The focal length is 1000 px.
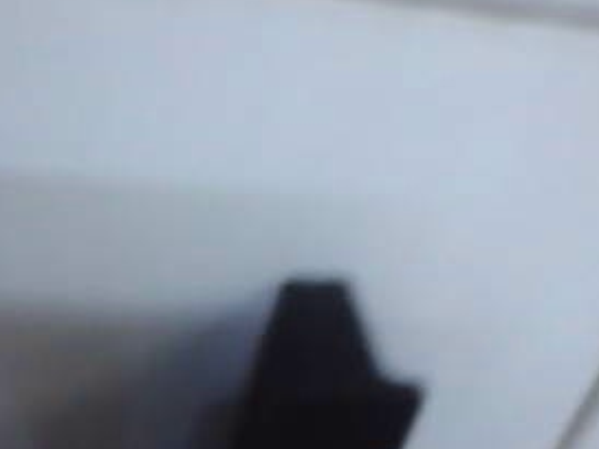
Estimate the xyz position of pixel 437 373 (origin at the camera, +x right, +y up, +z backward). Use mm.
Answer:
(13, -14, -93)

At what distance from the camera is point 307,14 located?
0.07 m

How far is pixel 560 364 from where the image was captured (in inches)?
3.76

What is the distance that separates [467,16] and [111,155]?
3.0 centimetres

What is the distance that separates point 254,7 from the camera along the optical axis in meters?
0.07

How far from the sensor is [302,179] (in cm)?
7.6

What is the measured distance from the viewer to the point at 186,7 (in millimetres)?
67

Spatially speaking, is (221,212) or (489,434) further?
(489,434)

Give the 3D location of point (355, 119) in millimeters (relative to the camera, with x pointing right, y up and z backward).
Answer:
(4, 8, -76)

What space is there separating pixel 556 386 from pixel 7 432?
51 mm

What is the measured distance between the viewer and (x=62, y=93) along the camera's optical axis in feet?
0.23

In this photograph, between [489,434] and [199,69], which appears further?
[489,434]

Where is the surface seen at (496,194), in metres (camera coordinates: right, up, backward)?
(0.016, 0.002, -0.082)

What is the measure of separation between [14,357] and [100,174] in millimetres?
19

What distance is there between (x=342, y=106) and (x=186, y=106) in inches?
0.46

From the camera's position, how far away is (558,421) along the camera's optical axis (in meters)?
0.10

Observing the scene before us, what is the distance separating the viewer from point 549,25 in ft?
0.27

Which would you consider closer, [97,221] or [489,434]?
[97,221]

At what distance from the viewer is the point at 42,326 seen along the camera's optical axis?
0.263 ft
